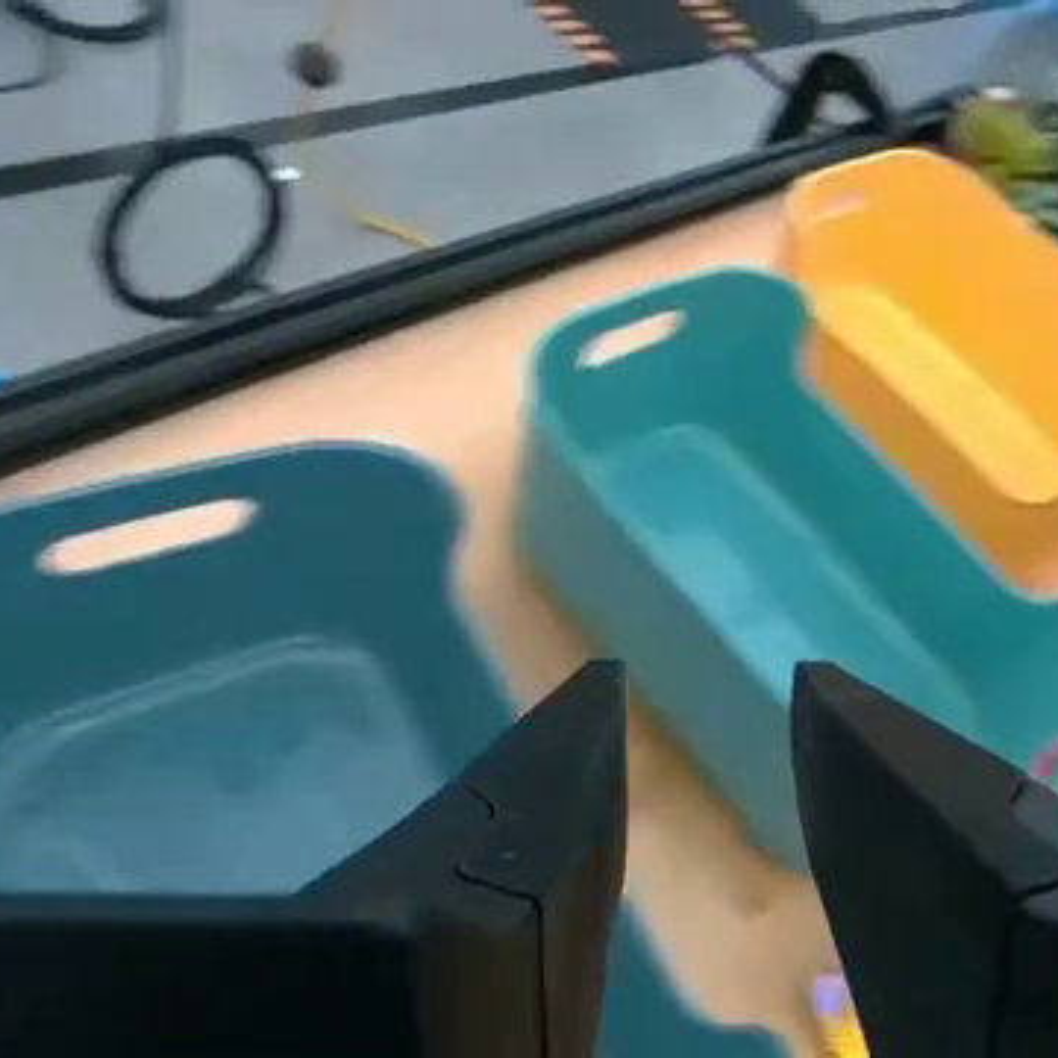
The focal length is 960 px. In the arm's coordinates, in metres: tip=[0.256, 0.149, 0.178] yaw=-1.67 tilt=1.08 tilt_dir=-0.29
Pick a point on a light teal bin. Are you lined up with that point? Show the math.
Light teal bin: at (736, 545)
Going straight down, the gripper lands at: (434, 1047)
Gap right in the picture ≈ 0.092 m
Gap up in the picture ≈ 0.186 m
Picture right, in the arm's axes = (cos(yaw), sin(yaw)) = (cos(-1.67), sin(-1.67)) = (-0.099, -0.995)
Picture up, in the arm's axes = (-sin(yaw), cos(yaw)) = (0.995, -0.099)
Move = gap right · picture right + gap up · picture up = 0.092 · (-0.099, -0.995) + 0.186 · (0.995, -0.099) = (0.176, -0.110) m
Goal = tip + move = (0.256, 0.149) + (0.176, -0.110) = (0.432, 0.039) m
Length of the move = √(0.176² + (-0.110)²) = 0.208 m
Lined up (within 0.02 m)? 0.208 ≥ 0.02, so no
